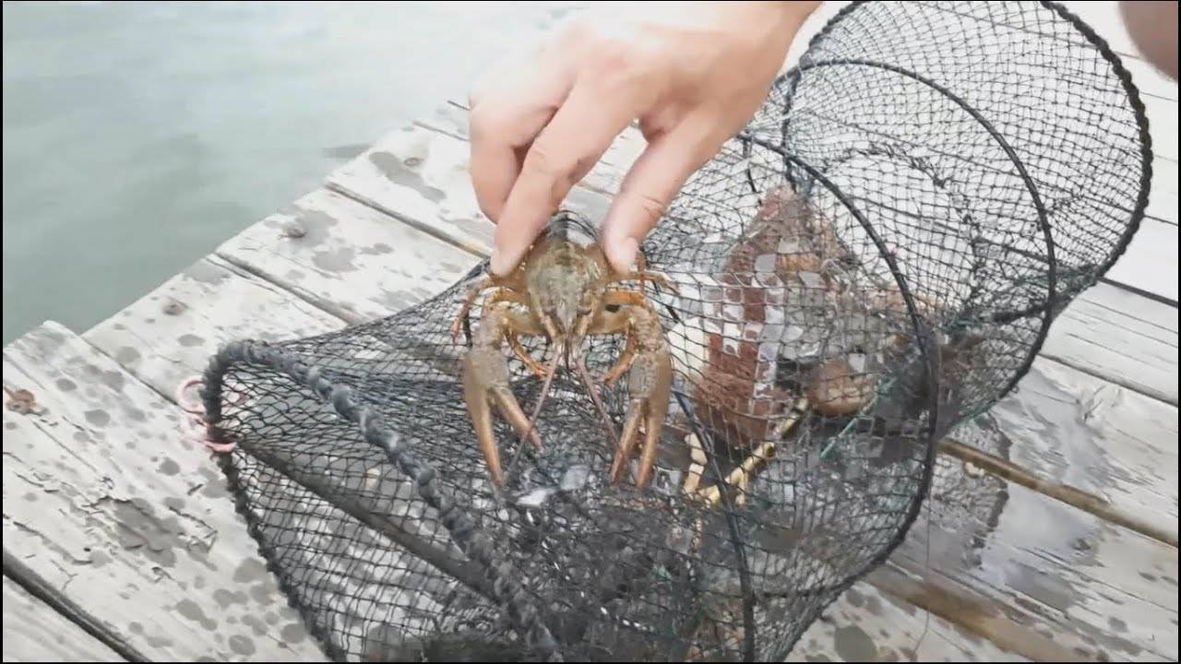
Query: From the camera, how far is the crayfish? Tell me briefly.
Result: I'd say 545 mm.
